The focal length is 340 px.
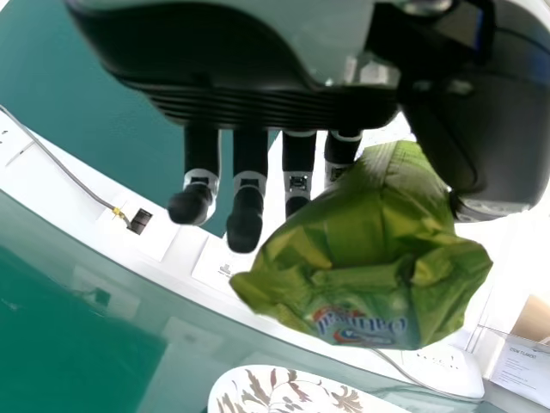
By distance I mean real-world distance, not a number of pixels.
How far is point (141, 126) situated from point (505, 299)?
83.5cm

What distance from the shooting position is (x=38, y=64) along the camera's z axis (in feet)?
1.338

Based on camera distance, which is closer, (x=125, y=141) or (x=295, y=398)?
(x=295, y=398)

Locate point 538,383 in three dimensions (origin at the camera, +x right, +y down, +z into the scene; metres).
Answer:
(0.489, 0.355, 0.466)

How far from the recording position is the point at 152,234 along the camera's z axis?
0.407m

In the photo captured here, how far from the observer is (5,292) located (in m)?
0.237

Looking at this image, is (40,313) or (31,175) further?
(31,175)

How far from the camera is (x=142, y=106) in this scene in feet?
1.536

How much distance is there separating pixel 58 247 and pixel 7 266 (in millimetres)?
69

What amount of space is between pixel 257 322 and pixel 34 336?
0.264 meters

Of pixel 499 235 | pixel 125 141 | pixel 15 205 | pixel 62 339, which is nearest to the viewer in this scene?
pixel 62 339

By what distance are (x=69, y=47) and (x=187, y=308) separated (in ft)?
1.398

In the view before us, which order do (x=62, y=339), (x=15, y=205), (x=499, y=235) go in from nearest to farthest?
(x=62, y=339) < (x=15, y=205) < (x=499, y=235)

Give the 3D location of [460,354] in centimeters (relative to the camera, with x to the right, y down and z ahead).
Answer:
(35.2, 31.1, 56.4)

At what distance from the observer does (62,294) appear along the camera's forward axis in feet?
0.916

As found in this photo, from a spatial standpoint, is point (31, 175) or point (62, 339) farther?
point (31, 175)

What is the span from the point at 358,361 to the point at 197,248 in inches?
11.13

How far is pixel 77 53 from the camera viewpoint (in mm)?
434

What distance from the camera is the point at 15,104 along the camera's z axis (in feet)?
1.291

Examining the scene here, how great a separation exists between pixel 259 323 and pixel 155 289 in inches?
5.45

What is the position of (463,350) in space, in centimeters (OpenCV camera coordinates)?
(37.5, 31.6, 58.9)

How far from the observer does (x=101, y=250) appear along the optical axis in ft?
1.195

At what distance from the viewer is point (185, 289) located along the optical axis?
39.0cm
